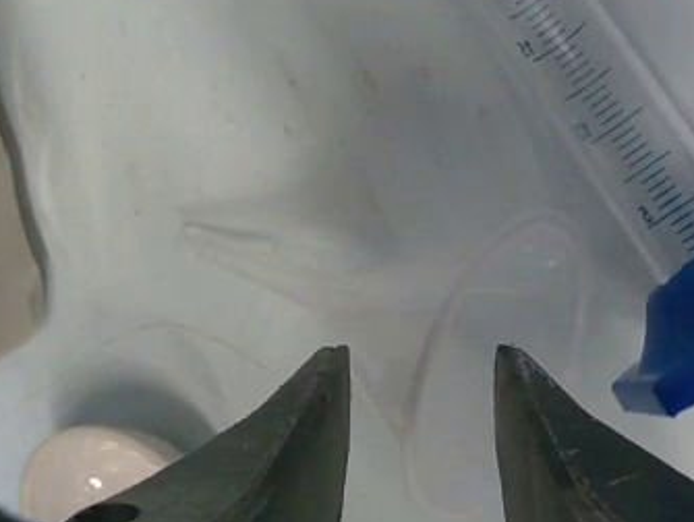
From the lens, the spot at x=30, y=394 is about 10 in away.
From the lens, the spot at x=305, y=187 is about 8 in away.
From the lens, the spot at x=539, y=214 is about 7 in away.
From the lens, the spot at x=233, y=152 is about 8 in away.
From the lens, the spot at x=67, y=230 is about 9 in away.
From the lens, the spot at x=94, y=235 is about 9 in away.
